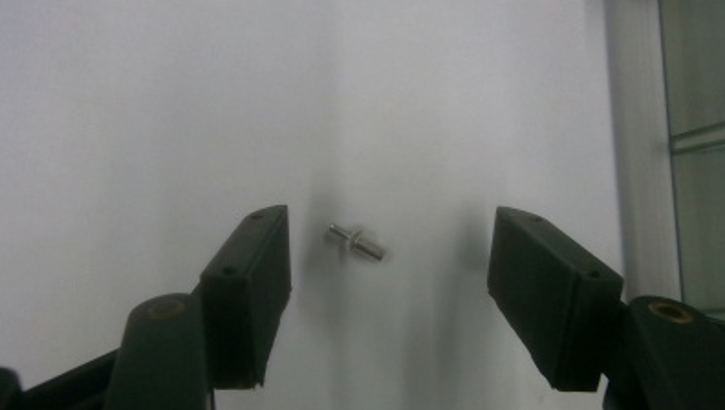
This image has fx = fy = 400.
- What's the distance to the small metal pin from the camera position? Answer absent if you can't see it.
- Close to 114 mm.
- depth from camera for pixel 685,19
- It's roughly 116 mm from the lens.
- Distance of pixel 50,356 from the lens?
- Around 114 mm.
